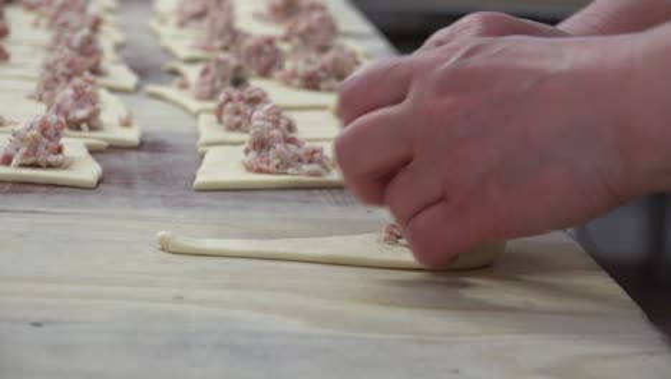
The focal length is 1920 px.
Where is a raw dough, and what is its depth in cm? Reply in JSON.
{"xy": [324, 251], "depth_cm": 69.9}
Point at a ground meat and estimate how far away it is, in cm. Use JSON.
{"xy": [281, 148], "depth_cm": 80.1}
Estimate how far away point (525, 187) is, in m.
0.637
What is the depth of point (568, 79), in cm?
63.4
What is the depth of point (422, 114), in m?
0.649
